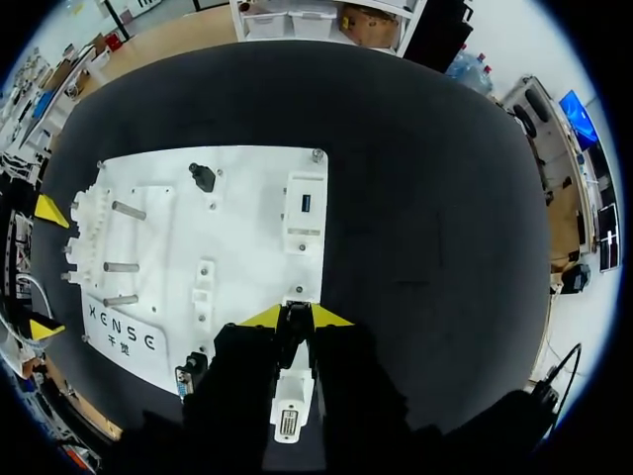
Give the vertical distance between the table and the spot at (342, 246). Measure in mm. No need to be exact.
The spot at (342, 246) is 0 mm above the table.

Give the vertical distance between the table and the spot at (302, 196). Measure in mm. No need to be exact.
The spot at (302, 196) is 27 mm above the table.

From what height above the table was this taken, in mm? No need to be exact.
The lens's height over the table is 163 mm.

